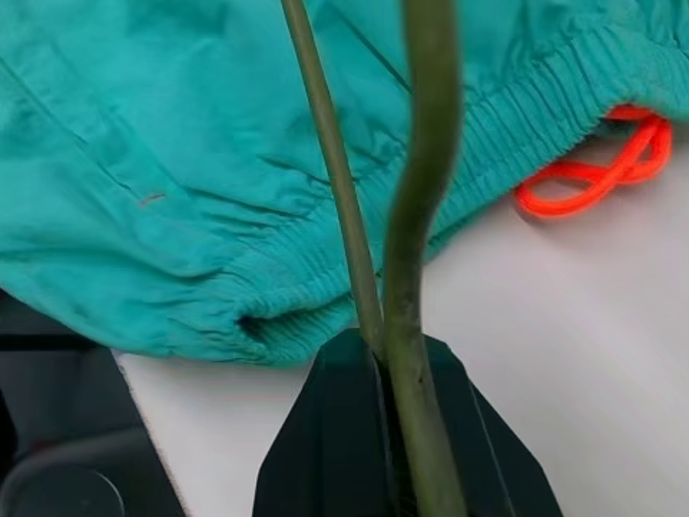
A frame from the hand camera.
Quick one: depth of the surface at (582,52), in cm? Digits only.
15.1
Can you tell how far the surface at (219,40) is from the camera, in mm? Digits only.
167
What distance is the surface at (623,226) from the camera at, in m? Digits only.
0.156
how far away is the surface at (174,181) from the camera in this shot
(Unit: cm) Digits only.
15.4
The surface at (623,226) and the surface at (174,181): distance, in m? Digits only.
0.124
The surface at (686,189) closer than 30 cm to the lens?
yep
